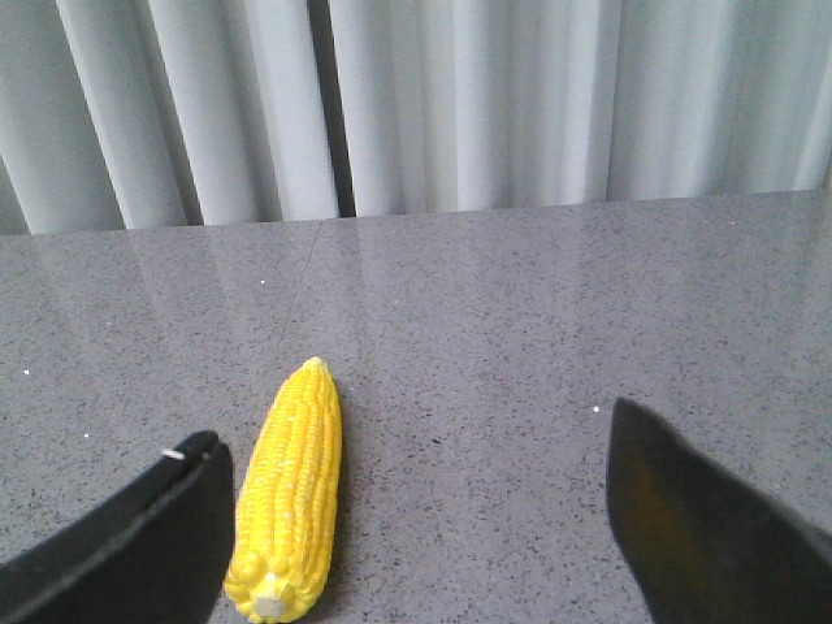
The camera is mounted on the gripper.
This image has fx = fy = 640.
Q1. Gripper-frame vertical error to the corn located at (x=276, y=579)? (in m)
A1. Down by 0.144 m.

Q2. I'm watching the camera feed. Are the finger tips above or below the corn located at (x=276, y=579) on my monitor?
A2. Above.

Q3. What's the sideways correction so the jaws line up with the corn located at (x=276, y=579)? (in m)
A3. Left by 0.063 m.

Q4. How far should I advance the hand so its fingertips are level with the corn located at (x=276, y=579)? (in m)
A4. 0.123 m.

